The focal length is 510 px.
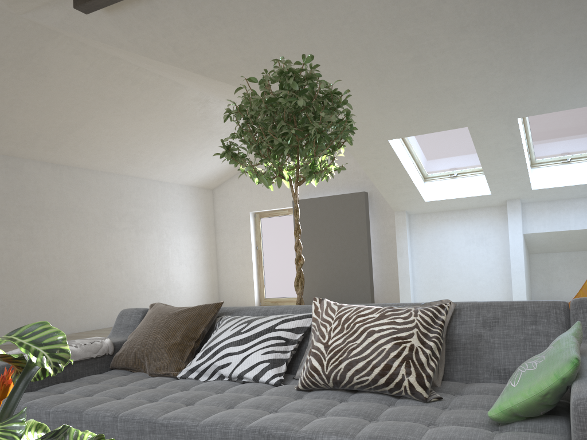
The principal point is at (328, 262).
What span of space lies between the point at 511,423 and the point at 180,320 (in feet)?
5.22

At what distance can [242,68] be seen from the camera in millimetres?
5769

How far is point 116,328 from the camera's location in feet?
9.22

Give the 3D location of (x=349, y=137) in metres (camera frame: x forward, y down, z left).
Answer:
(2.94, -0.72, -0.12)

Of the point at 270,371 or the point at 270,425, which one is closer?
the point at 270,425

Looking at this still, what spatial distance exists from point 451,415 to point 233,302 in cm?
1046

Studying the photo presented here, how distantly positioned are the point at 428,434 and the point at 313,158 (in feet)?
5.54

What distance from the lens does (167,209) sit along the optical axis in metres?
10.4

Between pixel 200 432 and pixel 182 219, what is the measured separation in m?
9.72

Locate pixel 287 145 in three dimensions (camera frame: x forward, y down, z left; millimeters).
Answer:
(2586, -595, 210)

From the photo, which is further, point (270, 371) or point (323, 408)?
point (270, 371)

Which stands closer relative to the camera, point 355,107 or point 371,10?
point 371,10

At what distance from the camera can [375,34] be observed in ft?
16.7

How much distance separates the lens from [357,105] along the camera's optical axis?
20.3ft

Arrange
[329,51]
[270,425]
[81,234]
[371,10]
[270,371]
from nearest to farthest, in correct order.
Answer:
[270,425] → [270,371] → [371,10] → [329,51] → [81,234]

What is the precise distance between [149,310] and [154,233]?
7785mm

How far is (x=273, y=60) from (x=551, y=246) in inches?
280

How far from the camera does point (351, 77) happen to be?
18.8 feet

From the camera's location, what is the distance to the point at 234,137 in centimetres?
301

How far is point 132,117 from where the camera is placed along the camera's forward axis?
786 cm

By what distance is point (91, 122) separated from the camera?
24.8 feet

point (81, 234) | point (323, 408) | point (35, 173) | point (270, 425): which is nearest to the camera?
point (270, 425)

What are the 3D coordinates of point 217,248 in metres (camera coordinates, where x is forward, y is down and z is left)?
(11.77, -0.31, 2.57)
